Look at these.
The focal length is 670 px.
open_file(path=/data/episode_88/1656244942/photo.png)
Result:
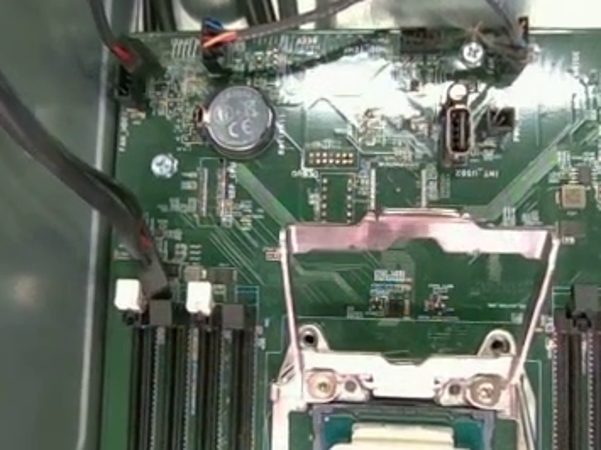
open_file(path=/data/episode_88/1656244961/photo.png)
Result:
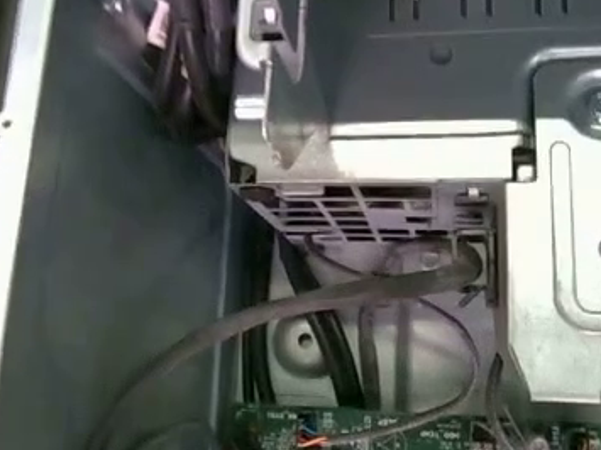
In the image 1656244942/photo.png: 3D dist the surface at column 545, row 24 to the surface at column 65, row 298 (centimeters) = 17.2
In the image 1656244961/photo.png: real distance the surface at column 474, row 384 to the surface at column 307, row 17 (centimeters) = 14.6
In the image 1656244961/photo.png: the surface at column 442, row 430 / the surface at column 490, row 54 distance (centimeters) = 13.2
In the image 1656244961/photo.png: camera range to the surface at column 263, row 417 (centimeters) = 23.5
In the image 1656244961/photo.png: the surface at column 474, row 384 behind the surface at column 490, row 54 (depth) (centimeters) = 7.5
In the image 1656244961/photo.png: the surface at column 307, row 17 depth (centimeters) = 13.8
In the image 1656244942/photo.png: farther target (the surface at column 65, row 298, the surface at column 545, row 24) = surface at column 545, row 24
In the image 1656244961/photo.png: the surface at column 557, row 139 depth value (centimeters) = 14.8
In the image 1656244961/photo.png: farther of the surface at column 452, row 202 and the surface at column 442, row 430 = surface at column 442, row 430
